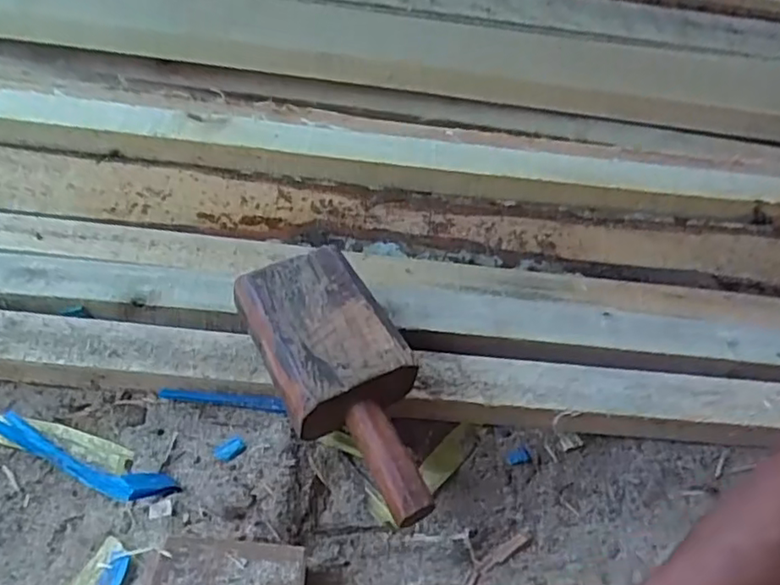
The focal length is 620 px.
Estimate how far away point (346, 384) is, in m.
0.57
